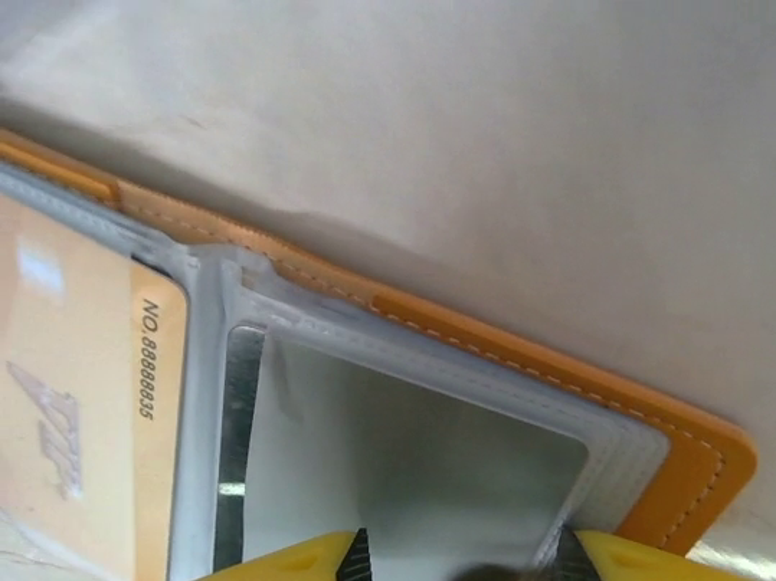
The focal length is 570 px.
Determine if the end effector, advanced 0.32 in along its pointing direction, would still be short of the gold card at x=91, y=319. Yes or no?
Yes.
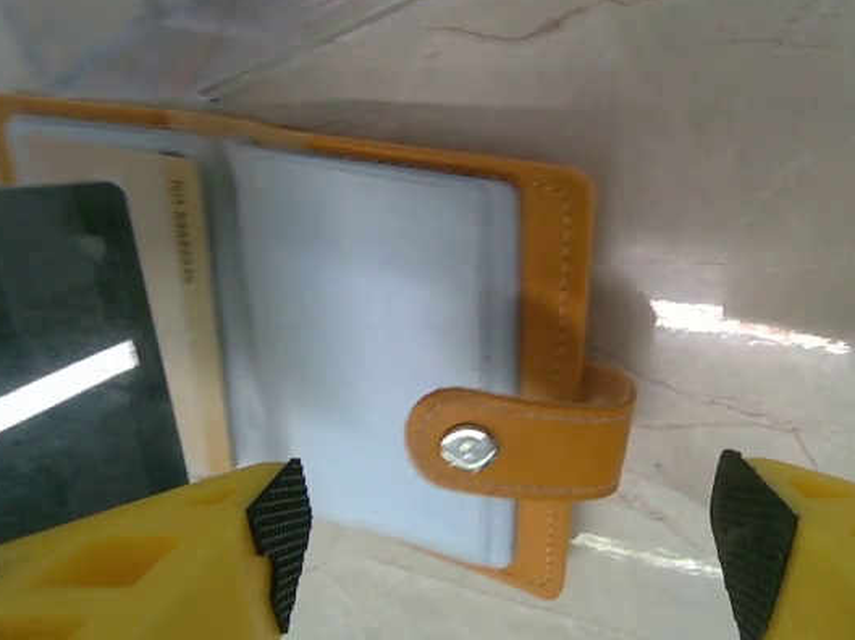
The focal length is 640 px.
Determine if the end effector, advanced 1.5 in along its pointing direction, would still be short of the card holder at x=560, y=433. Yes or no?
No.
